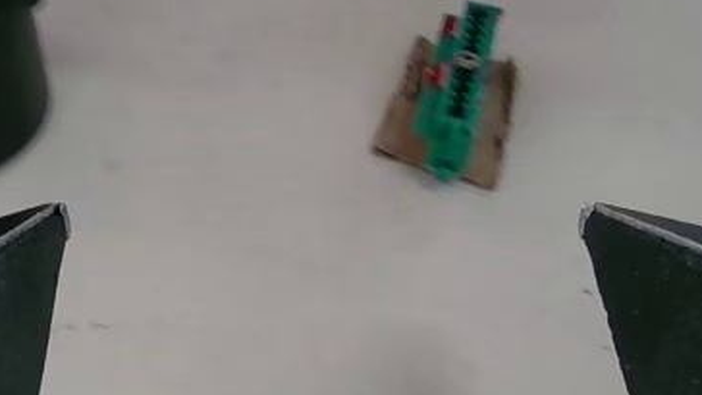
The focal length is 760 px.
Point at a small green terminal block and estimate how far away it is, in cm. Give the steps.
Position in the image: (446, 116)
Edge pixels: (422, 84), (483, 96)
Apparent size = √((483 − 422)² + (96 − 84)²) = 62 px
Physical size ≈ 1.4 cm
Depth = focal length × physical size / apparent size = 760 × 1.4 / 62 = 17.2 cm
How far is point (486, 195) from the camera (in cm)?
16.1
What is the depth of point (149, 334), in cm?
13.5
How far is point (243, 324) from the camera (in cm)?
13.7
